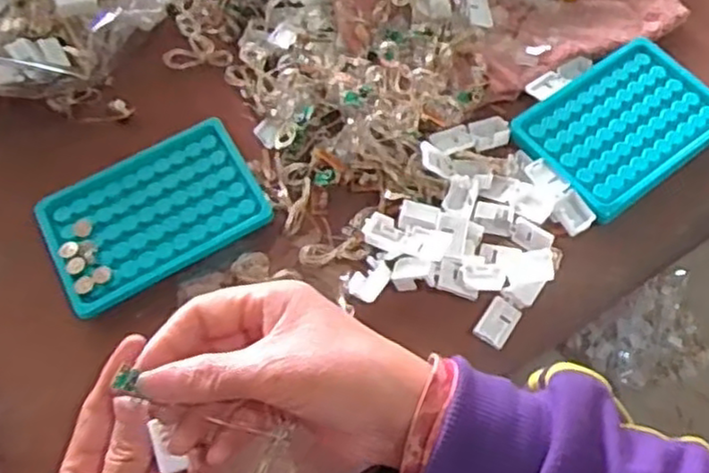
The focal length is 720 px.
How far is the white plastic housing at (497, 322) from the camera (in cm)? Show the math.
Endpoints: (510, 303), (484, 343)
Actual span: about 2.9 cm
Span in pixels = sqrt((510 - 484)^2 + (343 - 303)^2) = 48 px
Depth = focal length * actual span / span in pixels = 720 * 2.9 / 48 = 43.5 cm
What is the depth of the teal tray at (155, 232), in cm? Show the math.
Endpoints: (52, 265), (249, 168)
Actual span: about 14.5 cm
Span in pixels = sqrt((249 - 52)^2 + (265 - 168)^2) = 220 px
Depth = focal length * actual span / span in pixels = 720 * 14.5 / 220 = 47.5 cm
